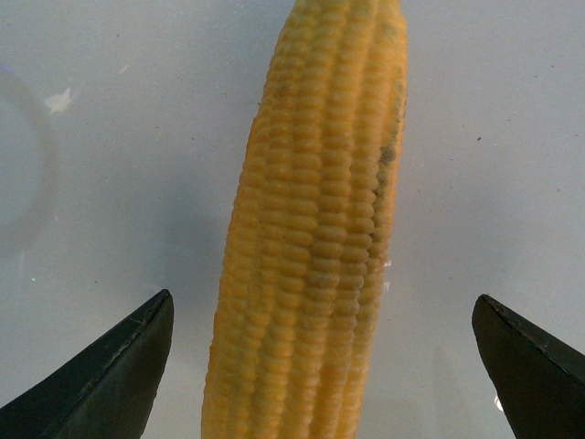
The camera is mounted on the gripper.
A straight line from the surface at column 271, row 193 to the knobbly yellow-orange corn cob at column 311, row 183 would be 11 millimetres long.
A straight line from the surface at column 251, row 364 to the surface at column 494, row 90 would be 124 millimetres long.
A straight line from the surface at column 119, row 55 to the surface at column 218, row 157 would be 54 millimetres long.
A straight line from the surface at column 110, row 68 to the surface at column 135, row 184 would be 45 millimetres long.
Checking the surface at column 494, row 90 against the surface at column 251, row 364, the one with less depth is the surface at column 251, row 364.
